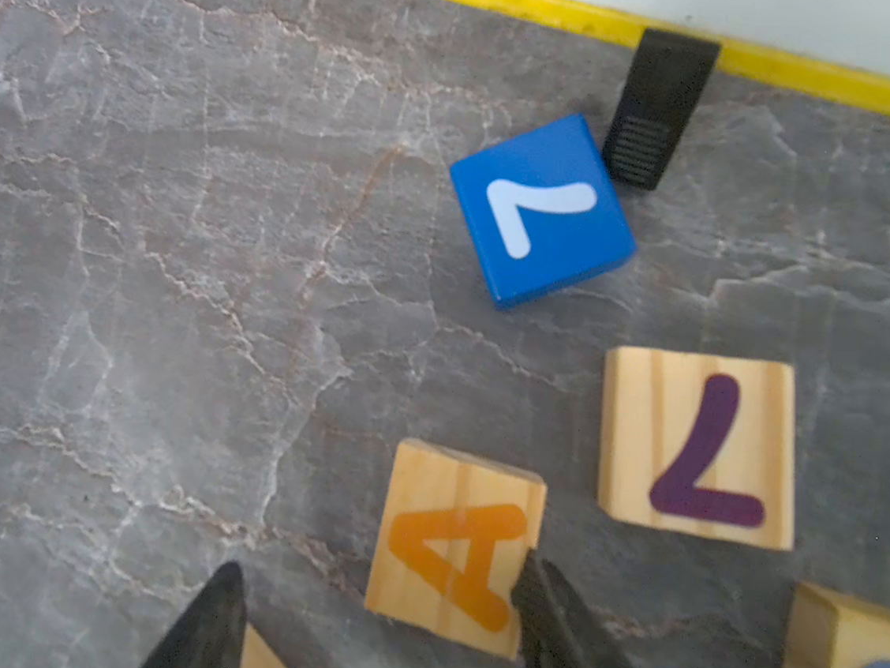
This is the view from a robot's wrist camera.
1. If the solid blue cube located at (541, 210) had been mistakenly moved to exactly where the purple-lettered block located at (697, 447) is, which way would it need to go back in the image, right or left?
left
2. Does moving the purple-lettered block located at (697, 447) to the image centre require increasing its x-coordinate?
no
